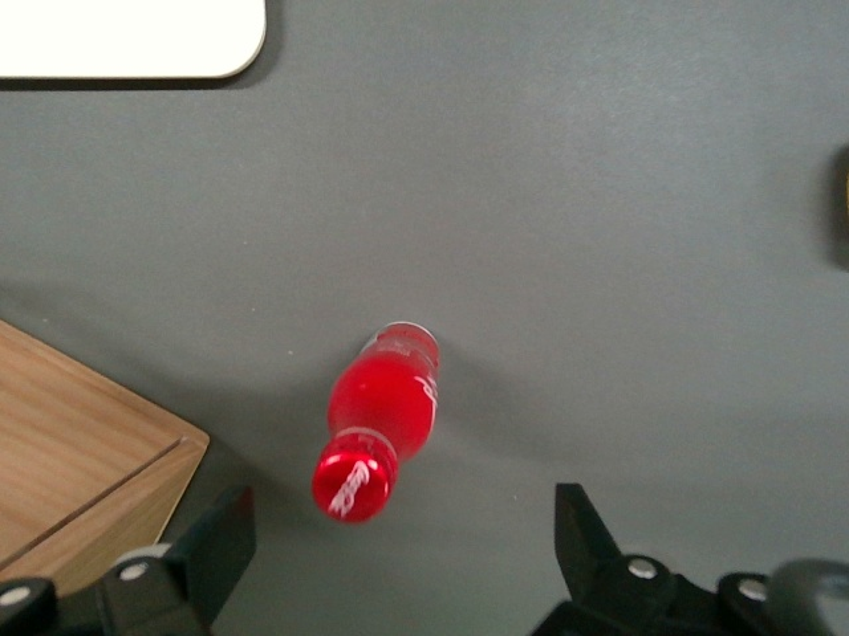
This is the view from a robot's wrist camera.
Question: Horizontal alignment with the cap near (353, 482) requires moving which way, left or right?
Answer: left

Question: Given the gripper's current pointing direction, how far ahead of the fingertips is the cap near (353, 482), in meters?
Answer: 0.017m

